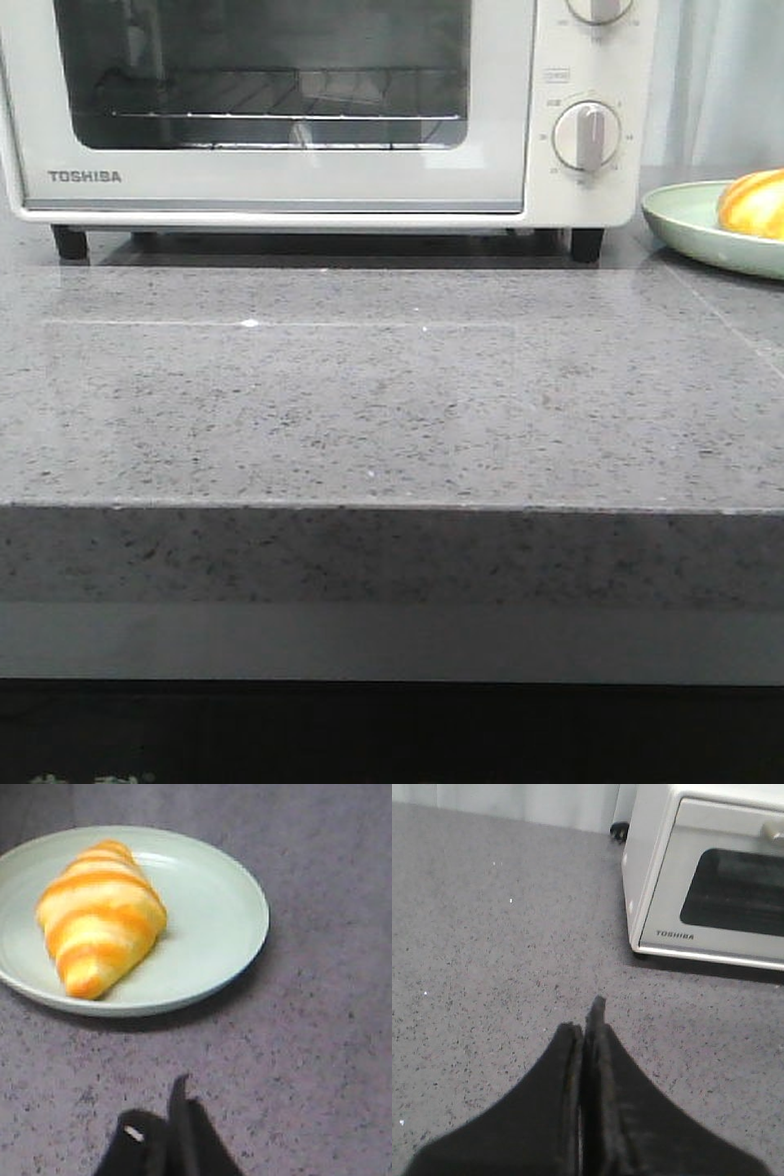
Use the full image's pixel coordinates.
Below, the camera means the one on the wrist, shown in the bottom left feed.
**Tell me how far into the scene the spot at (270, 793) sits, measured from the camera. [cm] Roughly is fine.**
64 centimetres

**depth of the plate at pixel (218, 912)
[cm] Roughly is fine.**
48 centimetres

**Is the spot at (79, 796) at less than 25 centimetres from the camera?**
No

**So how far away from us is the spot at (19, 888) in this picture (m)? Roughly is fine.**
0.48 metres

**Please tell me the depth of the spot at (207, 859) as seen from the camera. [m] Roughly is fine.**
0.50 metres

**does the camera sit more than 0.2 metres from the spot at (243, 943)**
Yes

